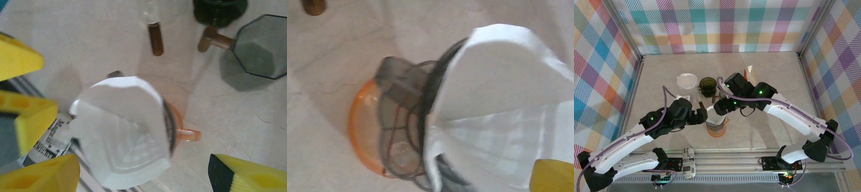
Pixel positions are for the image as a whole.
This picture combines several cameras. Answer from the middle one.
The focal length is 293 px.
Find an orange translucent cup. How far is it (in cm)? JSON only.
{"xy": [361, 134], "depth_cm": 28.7}
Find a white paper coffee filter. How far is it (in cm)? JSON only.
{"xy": [510, 123], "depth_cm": 19.3}
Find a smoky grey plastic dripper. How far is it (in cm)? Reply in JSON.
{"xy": [400, 122], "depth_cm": 20.5}
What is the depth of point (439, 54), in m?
0.342
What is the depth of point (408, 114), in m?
0.208
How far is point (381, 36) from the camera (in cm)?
31.5
